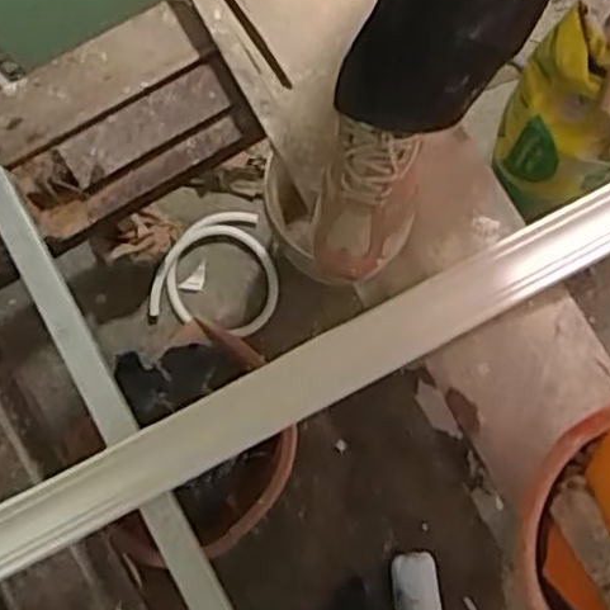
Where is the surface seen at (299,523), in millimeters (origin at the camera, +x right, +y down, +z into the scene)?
(-8, 439, 1660)

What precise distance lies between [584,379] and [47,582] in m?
0.64

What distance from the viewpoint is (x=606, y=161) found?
4.745ft

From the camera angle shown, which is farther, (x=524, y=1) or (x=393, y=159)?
(x=393, y=159)

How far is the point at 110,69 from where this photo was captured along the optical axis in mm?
1002

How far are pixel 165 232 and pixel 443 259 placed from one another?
34.18 inches

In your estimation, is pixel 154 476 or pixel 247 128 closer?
pixel 154 476

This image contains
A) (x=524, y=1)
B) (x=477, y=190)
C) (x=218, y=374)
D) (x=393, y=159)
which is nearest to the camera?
(x=524, y=1)

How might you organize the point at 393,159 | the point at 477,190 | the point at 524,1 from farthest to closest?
the point at 477,190, the point at 393,159, the point at 524,1

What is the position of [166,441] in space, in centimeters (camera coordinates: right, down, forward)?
(-14.9, 14.7, 89.1)

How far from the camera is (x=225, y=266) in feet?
5.69

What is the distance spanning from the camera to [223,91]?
3.214ft

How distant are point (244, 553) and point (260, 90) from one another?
1.04 m

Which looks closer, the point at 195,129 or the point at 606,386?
the point at 606,386

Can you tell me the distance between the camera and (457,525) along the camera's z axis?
1598mm

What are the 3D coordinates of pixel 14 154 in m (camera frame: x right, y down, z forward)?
(-0.352, -0.185, 0.979)

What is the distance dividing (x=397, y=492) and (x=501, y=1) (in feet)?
4.00

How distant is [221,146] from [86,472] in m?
0.41

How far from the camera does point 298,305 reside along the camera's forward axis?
5.449ft

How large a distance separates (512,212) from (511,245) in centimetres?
4.0

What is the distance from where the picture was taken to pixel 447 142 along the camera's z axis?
0.93 m

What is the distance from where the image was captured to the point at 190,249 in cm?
174.9

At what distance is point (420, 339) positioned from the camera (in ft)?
2.90
